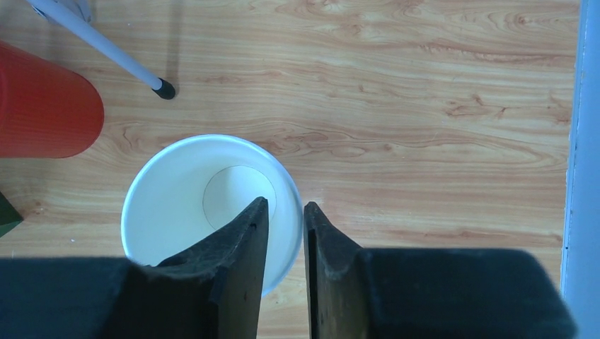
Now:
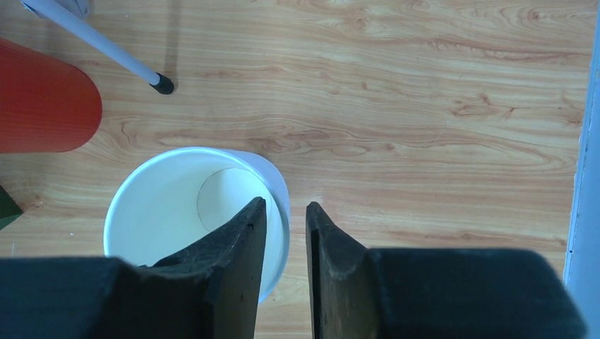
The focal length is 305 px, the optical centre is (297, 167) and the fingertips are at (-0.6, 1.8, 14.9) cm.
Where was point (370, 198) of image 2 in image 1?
[370, 198]
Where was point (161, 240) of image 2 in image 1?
[171, 240]
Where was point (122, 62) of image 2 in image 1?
[127, 66]
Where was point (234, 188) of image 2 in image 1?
[241, 186]
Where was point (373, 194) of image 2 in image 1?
[373, 194]
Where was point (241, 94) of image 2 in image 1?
[241, 99]
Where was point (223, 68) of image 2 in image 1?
[223, 73]
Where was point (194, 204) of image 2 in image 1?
[200, 203]
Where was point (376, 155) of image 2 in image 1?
[374, 155]
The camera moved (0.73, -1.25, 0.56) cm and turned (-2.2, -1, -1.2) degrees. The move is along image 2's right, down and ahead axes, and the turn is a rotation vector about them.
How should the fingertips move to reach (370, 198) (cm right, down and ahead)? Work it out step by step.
Match in image 1: (370, 198)
Lens distortion: small
Without the rotation = (370, 198) rotated by (2.2, 1, 1.2) degrees = (375, 188)
Disparity in y = 188 - 198 = -10 px
Pixels from centre = 188 - 167 = 21 px
Depth = (focal length * move down - pixels from centre * move ahead) / disparity = (305 * (-1.25) - 21 * 0.56) / (-10) = (-381.25 - 11.76) / (-10) = -393.01 / (-10) = 39.3 cm
Right of the camera = (x - centre x) * depth / focal length = (370 - 297) * 39.3 / 305 = 9.4 cm
Down from the camera = (y - centre y) * depth / focal length = (198 - 167) * 39.3 / 305 = 4.0 cm
Offset = (right, down, depth) - fingertips = (9.4, 4.0, 39.3) - (-0.6, 1.8, 14.9) = (10.0, 2.2, 24.4) cm
Between the fingers? no
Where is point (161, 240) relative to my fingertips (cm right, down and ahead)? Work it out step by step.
Match in image 1: (171, 240)
Lens distortion: small
Without the rotation = (171, 240) rotated by (2.2, 1, 1.2) degrees = (177, 225)
Disparity in x = 177 - 161 = 16 px
Pixels from centre = 177 - 297 = -120 px
Depth = (focal length * move right - pixels from centre * move ahead) / disparity = (305 * 0.73 - (-120) * 0.56) / 16 = (222.65 - (-67.2)) / 16 = 289.85 / 16 = 18.1 cm
Right of the camera = (x - centre x) * depth / focal length = (161 - 297) * 18.1 / 305 = -8.1 cm
Down from the camera = (y - centre y) * depth / focal length = (240 - 167) * 18.1 / 305 = 4.3 cm
Offset = (right, down, depth) - fingertips = (-8.1, 4.3, 18.1) - (-0.6, 1.8, 14.9) = (-7.5, 2.5, 3.2) cm
Between the fingers? no
